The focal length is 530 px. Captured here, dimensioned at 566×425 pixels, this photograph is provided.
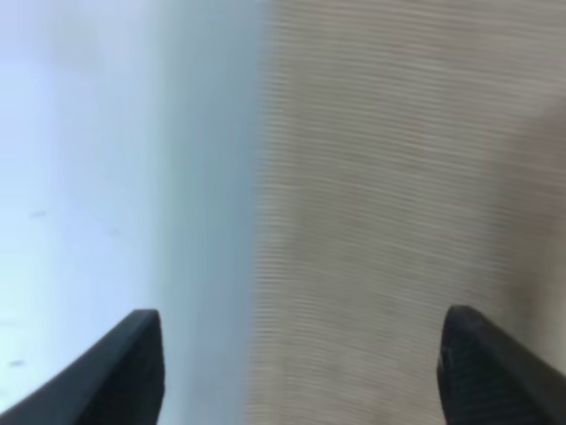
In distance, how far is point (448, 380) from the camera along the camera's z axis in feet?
0.39

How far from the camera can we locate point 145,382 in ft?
0.36

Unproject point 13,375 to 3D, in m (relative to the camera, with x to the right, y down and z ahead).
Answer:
(-0.105, 0.061, 0.207)

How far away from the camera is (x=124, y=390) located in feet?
0.32

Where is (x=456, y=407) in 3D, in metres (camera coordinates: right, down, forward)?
(0.036, 0.041, 0.115)

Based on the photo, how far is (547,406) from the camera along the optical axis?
82 mm

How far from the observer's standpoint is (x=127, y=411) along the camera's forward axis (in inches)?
3.95

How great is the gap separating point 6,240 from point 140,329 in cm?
11.1

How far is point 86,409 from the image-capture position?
8.2 centimetres

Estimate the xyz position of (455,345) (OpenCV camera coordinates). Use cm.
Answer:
(3.5, 2.7, 11.4)

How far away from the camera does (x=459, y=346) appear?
0.367 ft

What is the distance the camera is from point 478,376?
103mm

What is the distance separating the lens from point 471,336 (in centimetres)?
10.6

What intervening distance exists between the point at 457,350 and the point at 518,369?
21 millimetres
